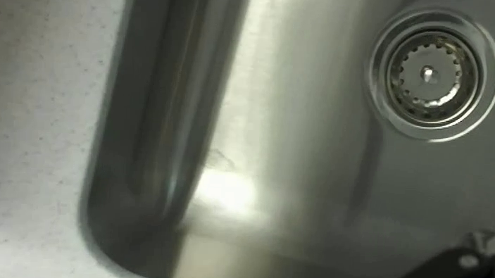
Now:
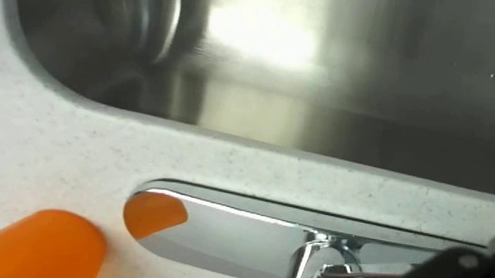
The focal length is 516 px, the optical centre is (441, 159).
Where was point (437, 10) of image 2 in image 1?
[437, 183]
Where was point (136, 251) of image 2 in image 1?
out of view
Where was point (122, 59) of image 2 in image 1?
[149, 226]
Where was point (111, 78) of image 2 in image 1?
[145, 248]
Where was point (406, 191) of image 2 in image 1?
out of view
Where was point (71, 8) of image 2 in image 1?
[119, 184]
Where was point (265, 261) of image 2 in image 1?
out of view
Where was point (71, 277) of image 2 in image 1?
out of view
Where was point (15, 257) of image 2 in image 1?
out of view
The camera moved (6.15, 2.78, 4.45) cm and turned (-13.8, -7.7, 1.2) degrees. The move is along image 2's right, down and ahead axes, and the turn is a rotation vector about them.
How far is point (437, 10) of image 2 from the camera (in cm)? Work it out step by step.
In image 1: (437, 183)
Lens distortion: small
With the camera's turn undone = (437, 183) rotated by (13.8, 7.7, -1.2) degrees = (507, 56)
Shift in x = 507 - 437 = 70 px
Pixels from centre = 507 - 441 = 66 px
Depth = (focal length · move right - pixels from centre · move ahead) / shift = (516 · 6.15 - 66 · 4.45) / 70 = (3173.4 - 293.7) / 70 = 2879.7 / 70 = 41.1 cm
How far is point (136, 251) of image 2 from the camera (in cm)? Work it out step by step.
In image 1: out of view, so can't triangulate
Depth by eye ≈ 34.4 cm
